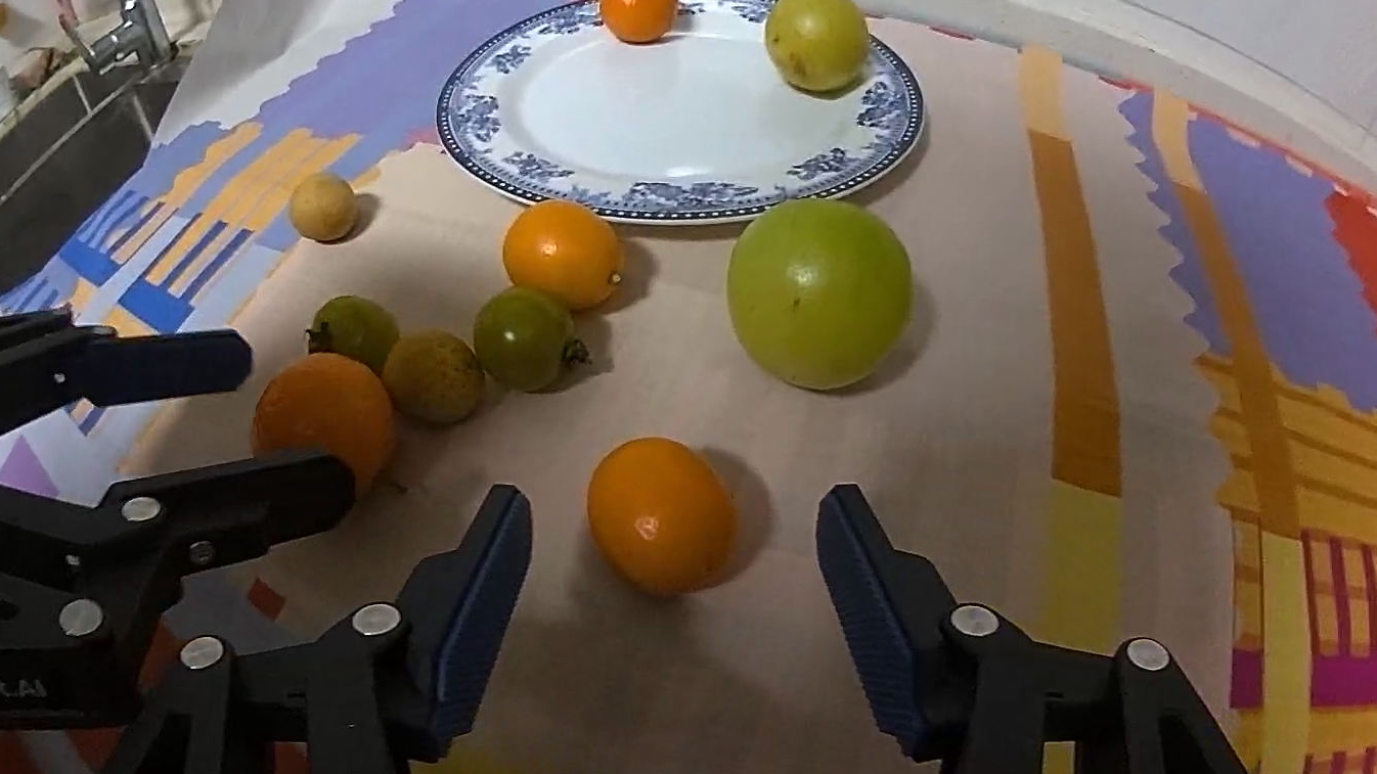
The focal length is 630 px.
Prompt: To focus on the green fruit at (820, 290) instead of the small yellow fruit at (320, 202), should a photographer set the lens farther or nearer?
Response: Nearer

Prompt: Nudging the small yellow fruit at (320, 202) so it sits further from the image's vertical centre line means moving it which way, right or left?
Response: Left

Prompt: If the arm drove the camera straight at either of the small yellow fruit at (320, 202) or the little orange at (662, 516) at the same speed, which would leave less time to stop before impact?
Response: The little orange

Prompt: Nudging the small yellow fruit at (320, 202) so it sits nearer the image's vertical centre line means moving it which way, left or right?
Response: Right

